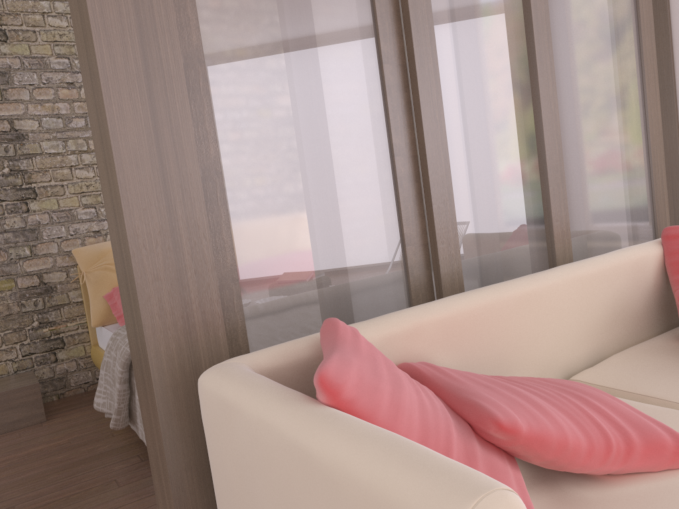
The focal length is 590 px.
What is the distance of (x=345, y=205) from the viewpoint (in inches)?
72.7

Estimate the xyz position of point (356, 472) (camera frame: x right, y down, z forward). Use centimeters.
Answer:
(2, 29, 77)

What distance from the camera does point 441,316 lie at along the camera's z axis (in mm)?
1597

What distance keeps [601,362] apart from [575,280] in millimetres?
284

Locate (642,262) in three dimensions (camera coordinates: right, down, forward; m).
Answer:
(1.08, 0.03, 2.10)

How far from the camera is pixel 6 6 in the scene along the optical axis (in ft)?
12.2

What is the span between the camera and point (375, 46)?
1.90 meters

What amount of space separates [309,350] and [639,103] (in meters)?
1.98

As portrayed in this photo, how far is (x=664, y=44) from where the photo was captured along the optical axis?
3537 millimetres

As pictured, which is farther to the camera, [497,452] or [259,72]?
[259,72]

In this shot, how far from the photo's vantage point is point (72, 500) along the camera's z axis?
2.40m

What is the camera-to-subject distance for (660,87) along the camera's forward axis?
3596 millimetres

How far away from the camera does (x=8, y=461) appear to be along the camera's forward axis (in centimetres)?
293

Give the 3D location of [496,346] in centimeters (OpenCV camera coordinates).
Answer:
(46, 27, 171)

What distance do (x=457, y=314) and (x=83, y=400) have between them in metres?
3.04

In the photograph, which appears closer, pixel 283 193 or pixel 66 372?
pixel 283 193

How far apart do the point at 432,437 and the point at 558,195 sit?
1.47m

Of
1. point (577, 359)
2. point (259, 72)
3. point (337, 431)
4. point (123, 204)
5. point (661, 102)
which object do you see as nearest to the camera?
point (337, 431)

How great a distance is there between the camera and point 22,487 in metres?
2.60

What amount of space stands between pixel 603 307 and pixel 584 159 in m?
0.67

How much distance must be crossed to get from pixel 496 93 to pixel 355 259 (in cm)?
83

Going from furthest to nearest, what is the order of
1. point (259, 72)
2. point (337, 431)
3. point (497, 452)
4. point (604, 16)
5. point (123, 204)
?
point (604, 16) > point (259, 72) > point (123, 204) > point (497, 452) > point (337, 431)

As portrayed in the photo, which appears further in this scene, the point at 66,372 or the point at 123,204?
the point at 66,372
